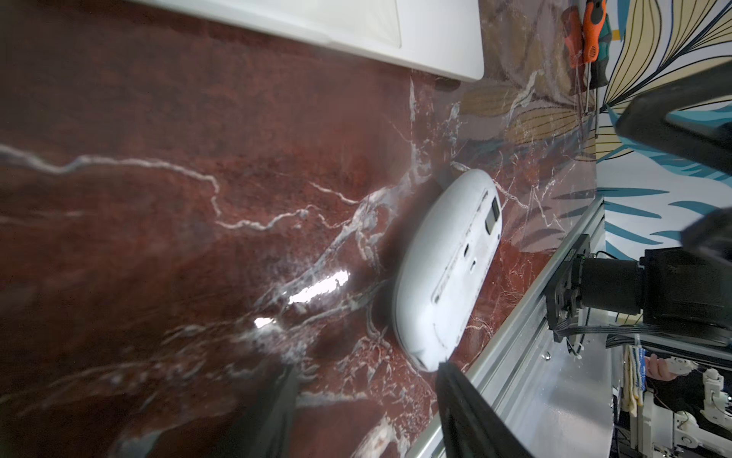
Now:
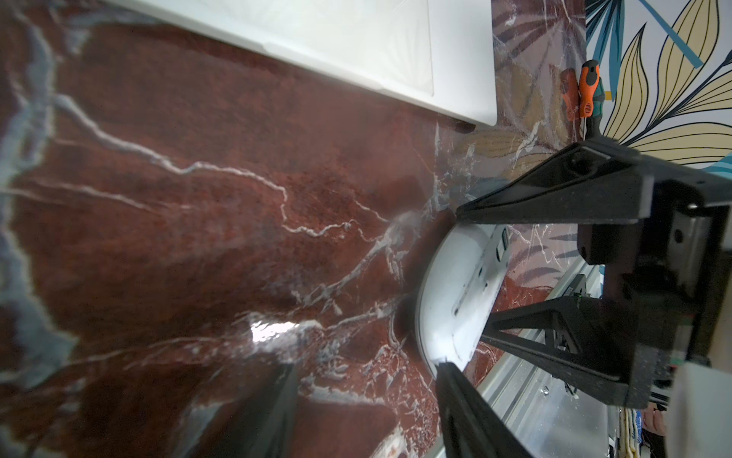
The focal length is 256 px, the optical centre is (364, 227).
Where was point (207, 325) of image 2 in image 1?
[128, 349]
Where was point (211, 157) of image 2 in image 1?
[102, 148]
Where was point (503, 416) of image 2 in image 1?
[502, 389]
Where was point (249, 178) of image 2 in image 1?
[161, 170]
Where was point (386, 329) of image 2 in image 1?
[363, 321]
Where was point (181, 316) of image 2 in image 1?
[90, 345]
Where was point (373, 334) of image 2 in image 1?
[347, 328]
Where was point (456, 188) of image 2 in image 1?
[440, 156]
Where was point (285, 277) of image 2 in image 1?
[227, 281]
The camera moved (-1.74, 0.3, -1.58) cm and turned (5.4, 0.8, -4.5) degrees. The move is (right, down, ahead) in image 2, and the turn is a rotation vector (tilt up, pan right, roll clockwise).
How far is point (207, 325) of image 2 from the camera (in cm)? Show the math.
In image 1: (128, 349)
Lens distortion: small, but non-square pixels can throw off triangulation
Depth ≈ 8.0 cm
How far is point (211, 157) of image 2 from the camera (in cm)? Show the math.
In image 1: (102, 148)
Lens distortion: small
With the camera's turn undone = (102, 148) rotated by (-5.4, -0.8, 4.5) degrees = (108, 153)
Disparity in x = 108 - 211 = -103 px
Pixels from centre = 108 - 364 = -256 px
Depth = (focal length * move right - pixels from centre * move ahead) / disparity = (256 * (-1.74) - (-256) * (-1.58)) / (-103) = (-445.44 - 404.48) / (-103) = -849.92 / (-103) = 8.3 cm
